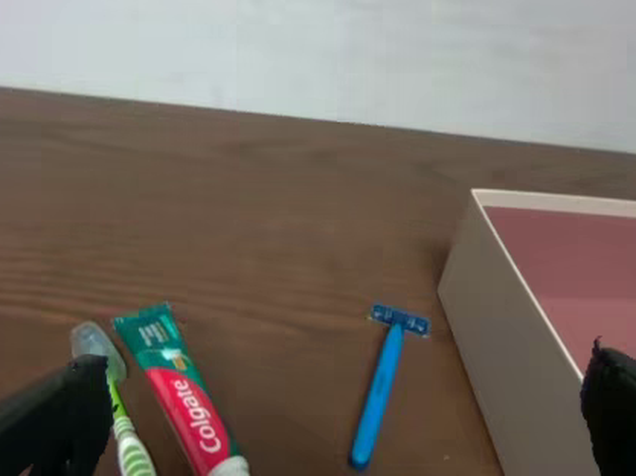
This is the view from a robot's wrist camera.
Which ways, and how much each, should the gripper shift so its fingertips land on the toothpaste at column 185, row 408? (in mm) Format: JSON Use signs: + is right and up and forward. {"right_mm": -74, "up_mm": -124, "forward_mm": 101}
Left or right of the claw is the blue razor at column 383, row 376? Format: JSON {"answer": "right"}
What advance is still needed to bring the fingertips level with the blue razor at column 383, row 376? (in mm) Format: JSON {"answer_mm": 141}
